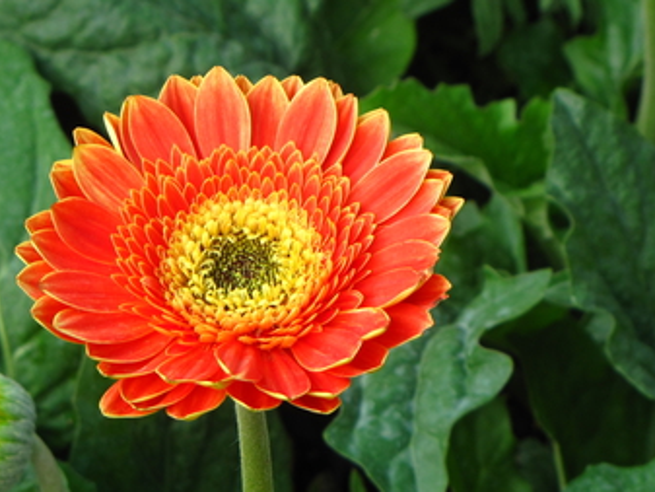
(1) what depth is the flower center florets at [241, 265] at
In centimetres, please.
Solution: 35.2
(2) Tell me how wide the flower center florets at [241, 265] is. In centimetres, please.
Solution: 3.6
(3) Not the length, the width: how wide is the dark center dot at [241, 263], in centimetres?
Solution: 1.7
